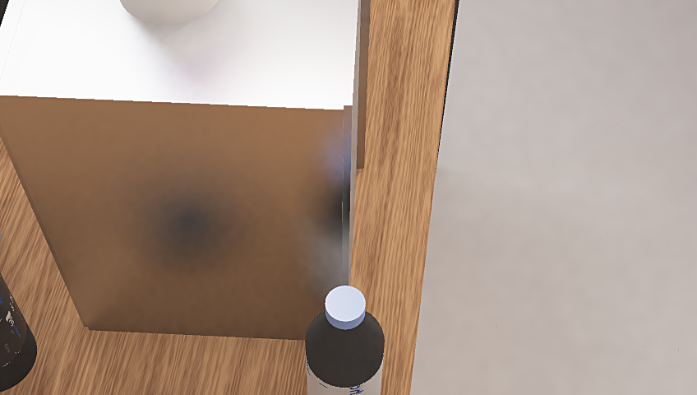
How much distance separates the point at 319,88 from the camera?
2.270 ft

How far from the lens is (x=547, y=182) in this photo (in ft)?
6.699

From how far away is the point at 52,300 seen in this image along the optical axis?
987 millimetres

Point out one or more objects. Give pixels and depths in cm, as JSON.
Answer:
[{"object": "bottle", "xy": [344, 347], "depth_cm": 77.8}]

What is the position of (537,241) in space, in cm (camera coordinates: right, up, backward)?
(36.2, -8.4, -196.2)

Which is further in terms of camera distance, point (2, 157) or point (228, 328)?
point (2, 157)

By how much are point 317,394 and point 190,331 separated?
175 millimetres

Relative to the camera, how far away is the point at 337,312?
29.78 inches

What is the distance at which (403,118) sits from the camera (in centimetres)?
111.8

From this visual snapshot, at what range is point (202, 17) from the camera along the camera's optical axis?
0.728 m

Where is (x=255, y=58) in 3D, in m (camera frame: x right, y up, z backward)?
(-0.064, 0.096, -0.707)

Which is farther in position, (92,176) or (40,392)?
(40,392)

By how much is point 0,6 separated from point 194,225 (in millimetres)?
310

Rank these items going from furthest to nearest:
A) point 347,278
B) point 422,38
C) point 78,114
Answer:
point 422,38, point 347,278, point 78,114

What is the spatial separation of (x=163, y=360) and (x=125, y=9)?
36.1 cm

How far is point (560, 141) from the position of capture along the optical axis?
2100 mm

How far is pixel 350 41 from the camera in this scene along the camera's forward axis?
716mm

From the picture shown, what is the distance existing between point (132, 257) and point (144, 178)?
11.7cm
